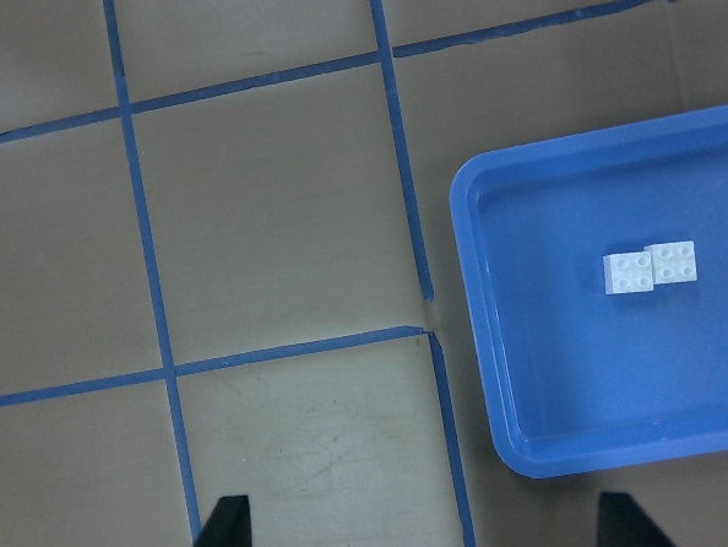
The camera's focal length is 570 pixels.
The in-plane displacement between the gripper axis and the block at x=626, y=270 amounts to 0.186 meters to the right and 0.047 meters up.
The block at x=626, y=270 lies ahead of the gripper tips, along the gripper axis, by 0.307 meters.
